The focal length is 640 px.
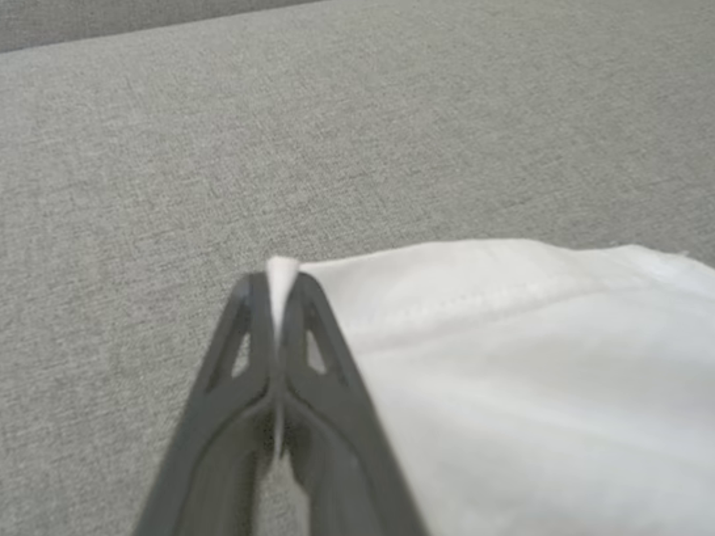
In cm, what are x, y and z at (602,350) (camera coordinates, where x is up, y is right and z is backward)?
(-1.9, 5.7, -15.9)

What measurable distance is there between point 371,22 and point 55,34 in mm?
199

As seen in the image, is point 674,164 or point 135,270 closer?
point 135,270

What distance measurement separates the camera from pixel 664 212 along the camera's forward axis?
0.219m

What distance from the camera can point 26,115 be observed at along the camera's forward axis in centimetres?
21.5

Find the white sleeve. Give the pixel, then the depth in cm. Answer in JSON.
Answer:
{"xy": [549, 393], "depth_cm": 15.3}

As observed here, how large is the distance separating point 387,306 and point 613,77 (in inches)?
6.58

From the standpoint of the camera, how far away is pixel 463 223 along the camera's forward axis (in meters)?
0.204

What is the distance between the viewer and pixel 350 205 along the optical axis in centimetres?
20.2

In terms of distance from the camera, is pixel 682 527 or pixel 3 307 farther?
pixel 3 307

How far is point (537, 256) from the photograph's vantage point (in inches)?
6.87

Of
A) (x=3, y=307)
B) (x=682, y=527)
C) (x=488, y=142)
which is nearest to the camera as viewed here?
(x=682, y=527)

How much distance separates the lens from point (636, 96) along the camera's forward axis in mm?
258

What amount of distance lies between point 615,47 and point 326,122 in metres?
0.138

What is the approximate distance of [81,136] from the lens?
8.22 inches

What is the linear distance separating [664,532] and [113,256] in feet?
0.488

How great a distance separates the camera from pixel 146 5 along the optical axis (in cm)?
36.7

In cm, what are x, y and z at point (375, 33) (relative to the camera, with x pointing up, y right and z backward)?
(9.9, 0.7, -27.0)
